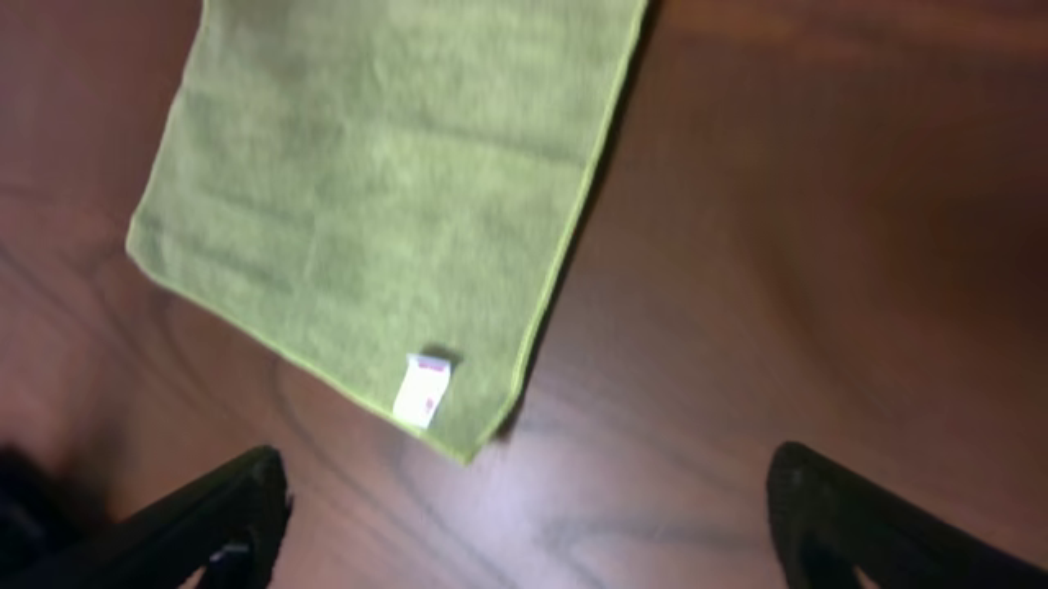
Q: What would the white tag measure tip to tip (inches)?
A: 1.4
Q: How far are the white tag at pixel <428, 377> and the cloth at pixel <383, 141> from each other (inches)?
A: 5.1
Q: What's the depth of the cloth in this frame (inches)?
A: 11.3
